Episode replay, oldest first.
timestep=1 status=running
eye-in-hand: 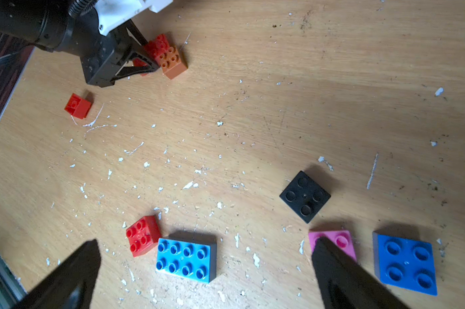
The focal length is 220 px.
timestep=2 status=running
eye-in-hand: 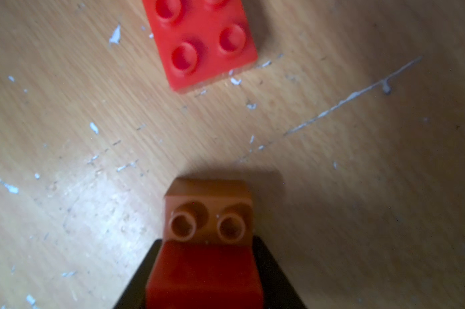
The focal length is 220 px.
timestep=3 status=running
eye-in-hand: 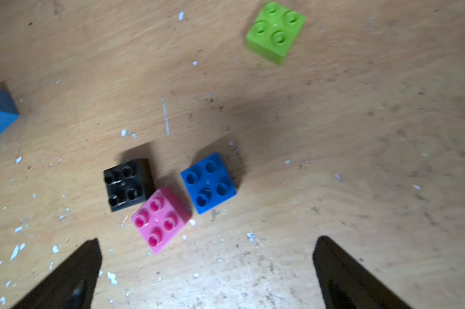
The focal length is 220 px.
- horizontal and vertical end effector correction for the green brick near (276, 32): 5.2 centimeters right / 7.0 centimeters up
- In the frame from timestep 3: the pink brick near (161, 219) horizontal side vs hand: left
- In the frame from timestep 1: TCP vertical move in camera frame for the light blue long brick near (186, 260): down
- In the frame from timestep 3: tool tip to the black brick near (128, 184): 9.8 centimeters
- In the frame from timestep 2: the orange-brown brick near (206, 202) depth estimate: 7.9 centimeters
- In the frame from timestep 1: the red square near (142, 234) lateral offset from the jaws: 6.9 centimeters left
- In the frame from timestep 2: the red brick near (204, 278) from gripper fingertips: 3.1 centimeters
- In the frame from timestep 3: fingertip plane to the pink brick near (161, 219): 5.5 centimeters
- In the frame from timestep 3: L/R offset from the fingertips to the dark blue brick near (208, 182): 0.5 centimeters right
